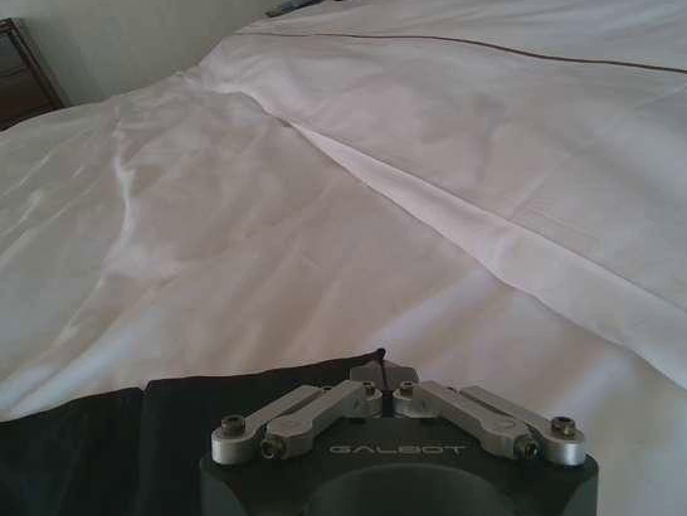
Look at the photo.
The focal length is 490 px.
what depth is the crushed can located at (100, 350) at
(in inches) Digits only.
not in the image
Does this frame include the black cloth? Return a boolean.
true
